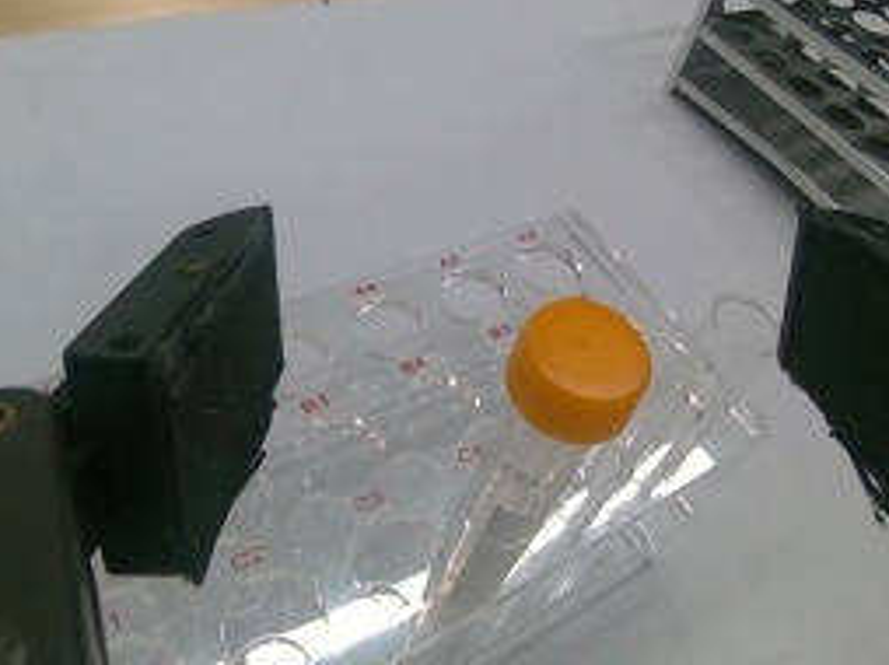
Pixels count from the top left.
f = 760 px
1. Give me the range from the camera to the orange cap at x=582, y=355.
Around 114 mm.
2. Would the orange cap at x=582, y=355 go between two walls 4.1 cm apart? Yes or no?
yes
